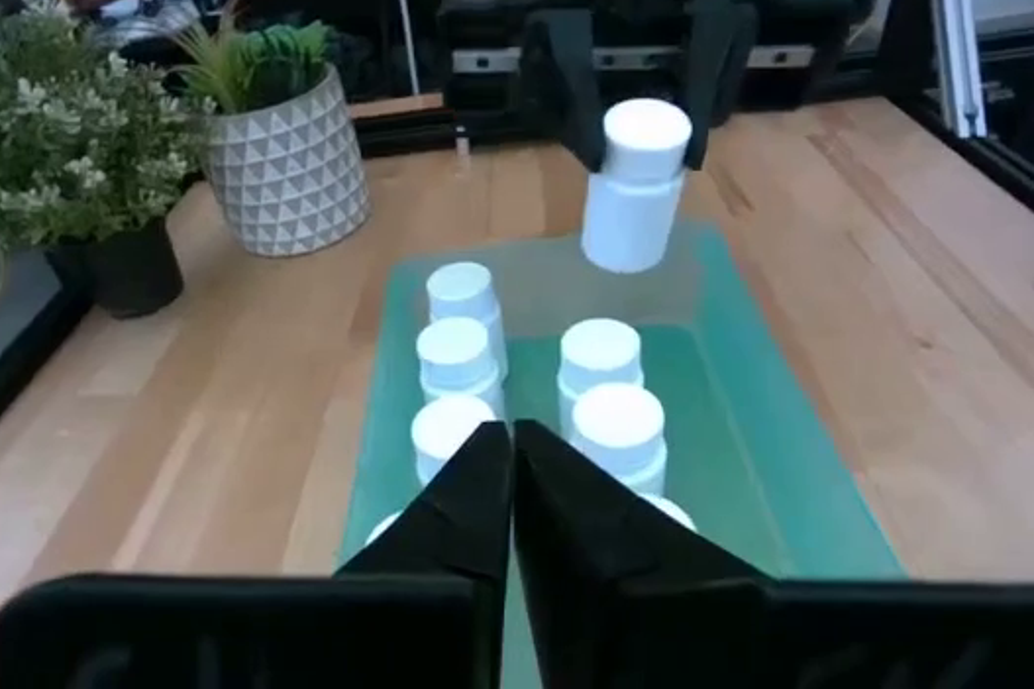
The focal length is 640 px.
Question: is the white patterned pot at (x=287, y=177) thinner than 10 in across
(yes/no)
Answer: Yes

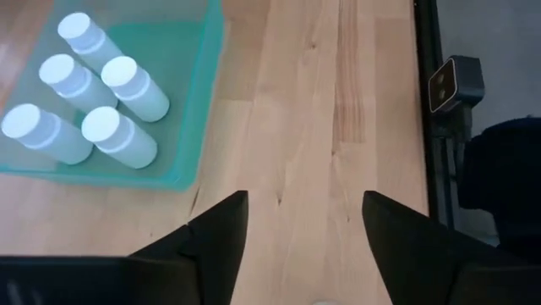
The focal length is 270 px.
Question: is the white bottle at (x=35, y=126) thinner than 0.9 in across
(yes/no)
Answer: No

